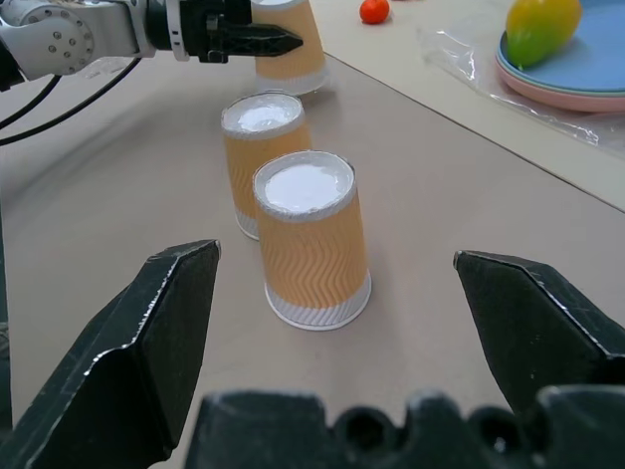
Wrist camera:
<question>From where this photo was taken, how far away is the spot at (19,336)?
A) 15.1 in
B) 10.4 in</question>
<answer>B</answer>
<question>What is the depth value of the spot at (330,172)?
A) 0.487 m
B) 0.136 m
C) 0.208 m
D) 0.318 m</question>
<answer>C</answer>
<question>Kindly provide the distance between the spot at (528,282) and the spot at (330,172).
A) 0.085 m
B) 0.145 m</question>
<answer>B</answer>
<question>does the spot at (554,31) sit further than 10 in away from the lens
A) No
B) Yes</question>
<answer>B</answer>
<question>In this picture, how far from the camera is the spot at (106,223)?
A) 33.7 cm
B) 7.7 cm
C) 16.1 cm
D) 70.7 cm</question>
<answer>A</answer>
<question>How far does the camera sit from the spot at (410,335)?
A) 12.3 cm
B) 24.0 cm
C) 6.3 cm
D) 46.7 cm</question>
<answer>B</answer>
